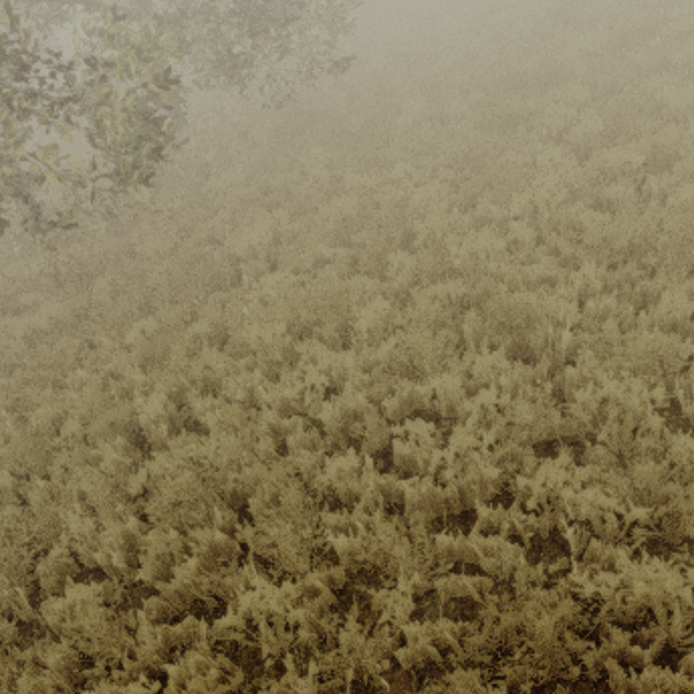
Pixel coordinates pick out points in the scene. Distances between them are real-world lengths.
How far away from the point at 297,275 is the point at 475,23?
442 inches

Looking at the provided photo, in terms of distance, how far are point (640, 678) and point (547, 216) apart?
214 inches

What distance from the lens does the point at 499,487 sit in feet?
17.0

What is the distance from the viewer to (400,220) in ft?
29.5

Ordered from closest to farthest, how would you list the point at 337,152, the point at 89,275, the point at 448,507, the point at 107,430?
the point at 448,507 → the point at 107,430 → the point at 89,275 → the point at 337,152

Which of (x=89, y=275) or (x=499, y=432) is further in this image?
(x=89, y=275)

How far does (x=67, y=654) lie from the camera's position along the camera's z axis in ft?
15.2

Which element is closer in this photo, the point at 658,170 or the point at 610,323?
the point at 610,323

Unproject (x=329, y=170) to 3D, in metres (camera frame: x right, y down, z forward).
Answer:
(-0.37, -3.10, 11.82)

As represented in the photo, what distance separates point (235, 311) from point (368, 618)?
4.90 metres

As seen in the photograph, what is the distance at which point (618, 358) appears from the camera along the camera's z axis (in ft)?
17.0

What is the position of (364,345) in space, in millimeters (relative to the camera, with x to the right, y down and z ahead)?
(147, 13, 6770)

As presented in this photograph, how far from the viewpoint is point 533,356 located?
641cm

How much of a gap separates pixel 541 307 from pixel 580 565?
2.58m

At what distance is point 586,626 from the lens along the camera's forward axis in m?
4.13

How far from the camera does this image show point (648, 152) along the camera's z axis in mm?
8589

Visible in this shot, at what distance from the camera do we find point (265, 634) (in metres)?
4.15

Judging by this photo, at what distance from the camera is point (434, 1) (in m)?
21.6

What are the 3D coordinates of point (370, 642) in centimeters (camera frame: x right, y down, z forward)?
(14, 191, 404)

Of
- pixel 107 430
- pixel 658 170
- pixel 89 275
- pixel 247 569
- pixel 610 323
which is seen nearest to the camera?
pixel 247 569

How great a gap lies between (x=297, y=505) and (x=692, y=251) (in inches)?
175

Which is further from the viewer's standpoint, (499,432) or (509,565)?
(499,432)

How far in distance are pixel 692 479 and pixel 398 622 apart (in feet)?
7.64
